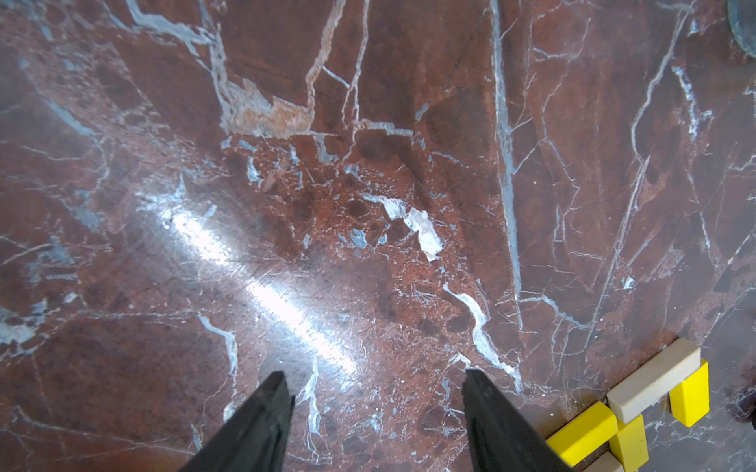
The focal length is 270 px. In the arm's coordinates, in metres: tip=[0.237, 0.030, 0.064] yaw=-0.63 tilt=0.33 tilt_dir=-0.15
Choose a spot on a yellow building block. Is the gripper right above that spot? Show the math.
Yellow building block: pixel (628, 446)
Where the gripper would land: (348, 300)
Offset right in the image ≈ 0.269 m
Offset up in the image ≈ -0.190 m
Image right, in the arm's axes = (cos(yaw), sin(yaw)) = (cos(-0.63), sin(-0.63)) = (0.808, -0.589)
Image up, in the arm's axes = (-sin(yaw), cos(yaw)) = (0.589, 0.808)
Move = offset right × image right + offset up × image up = 0.269 × (0.808, -0.589) + (-0.190) × (0.589, 0.808) = (0.105, -0.312) m
Target = tip + move = (0.237, 0.030) + (0.105, -0.312) = (0.342, -0.282) m
Length of the move = √(0.105² + (-0.312)²) = 0.329 m
Lined up (within 0.02 m)? 0.329 ≥ 0.02, so no
